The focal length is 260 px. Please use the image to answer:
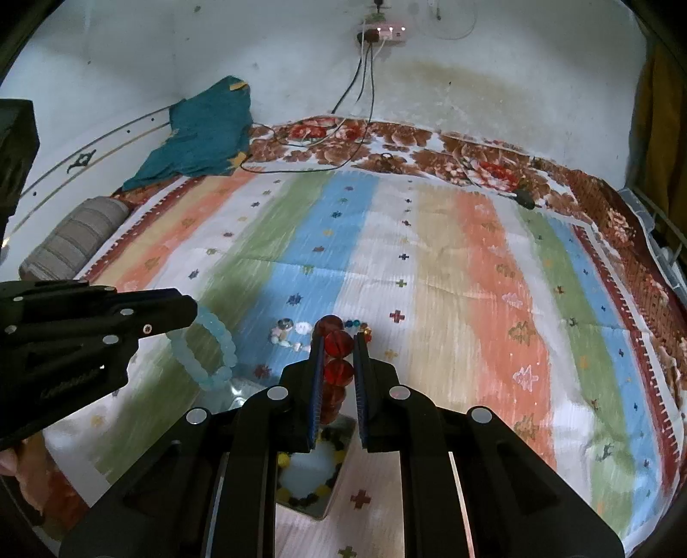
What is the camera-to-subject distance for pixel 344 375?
11.9 centimetres

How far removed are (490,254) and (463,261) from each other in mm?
71

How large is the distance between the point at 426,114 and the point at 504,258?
0.652 meters

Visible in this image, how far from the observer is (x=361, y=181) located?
62.8 centimetres

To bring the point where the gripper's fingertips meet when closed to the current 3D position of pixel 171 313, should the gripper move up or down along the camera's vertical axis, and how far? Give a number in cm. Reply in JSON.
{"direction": "up", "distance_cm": 2.0}

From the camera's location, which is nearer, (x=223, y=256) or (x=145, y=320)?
(x=145, y=320)

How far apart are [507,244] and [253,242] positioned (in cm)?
49.1

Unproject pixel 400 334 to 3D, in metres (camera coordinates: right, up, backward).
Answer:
(0.071, -0.066, -0.316)

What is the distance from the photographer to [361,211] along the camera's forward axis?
1.717ft

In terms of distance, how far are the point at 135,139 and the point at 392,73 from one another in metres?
1.030

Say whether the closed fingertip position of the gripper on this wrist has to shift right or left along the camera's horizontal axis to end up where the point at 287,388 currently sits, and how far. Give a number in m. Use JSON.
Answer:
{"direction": "left", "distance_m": 0.019}

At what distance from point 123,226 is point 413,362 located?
74.9 cm

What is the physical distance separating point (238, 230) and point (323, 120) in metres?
0.654

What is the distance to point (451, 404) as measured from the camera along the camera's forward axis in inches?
9.80

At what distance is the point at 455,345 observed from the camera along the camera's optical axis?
0.302 m

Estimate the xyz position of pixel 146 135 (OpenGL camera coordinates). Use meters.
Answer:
(-0.834, 0.613, -0.758)

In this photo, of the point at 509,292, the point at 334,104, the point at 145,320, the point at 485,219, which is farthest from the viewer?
the point at 334,104

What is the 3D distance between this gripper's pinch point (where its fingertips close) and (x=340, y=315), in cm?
21.0

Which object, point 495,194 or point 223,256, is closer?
point 223,256

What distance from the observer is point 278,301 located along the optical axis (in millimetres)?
359

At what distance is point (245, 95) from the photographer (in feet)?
2.748

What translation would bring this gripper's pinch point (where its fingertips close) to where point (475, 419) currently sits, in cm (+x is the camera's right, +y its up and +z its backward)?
(3.7, -0.4, 6.7)

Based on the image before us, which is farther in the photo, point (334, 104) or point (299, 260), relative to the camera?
point (334, 104)

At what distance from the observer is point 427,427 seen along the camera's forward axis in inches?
2.40

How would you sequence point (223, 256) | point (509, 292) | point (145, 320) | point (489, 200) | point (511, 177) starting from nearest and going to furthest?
1. point (145, 320)
2. point (509, 292)
3. point (223, 256)
4. point (489, 200)
5. point (511, 177)

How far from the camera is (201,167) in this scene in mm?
705

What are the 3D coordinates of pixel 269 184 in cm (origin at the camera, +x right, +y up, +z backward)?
(-18.5, 24.3, -62.1)
